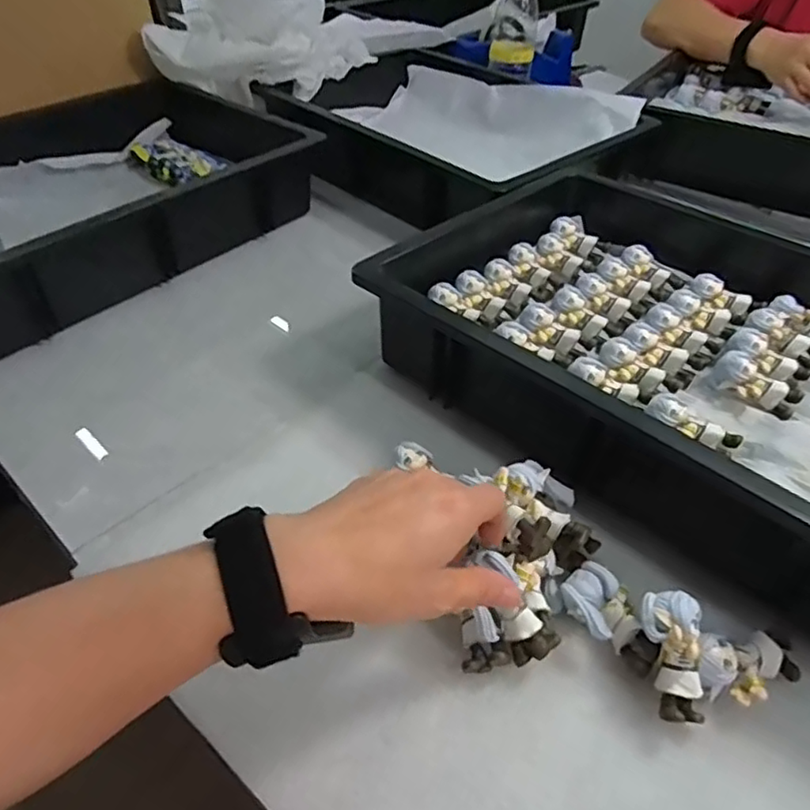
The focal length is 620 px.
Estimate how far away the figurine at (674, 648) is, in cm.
31.4
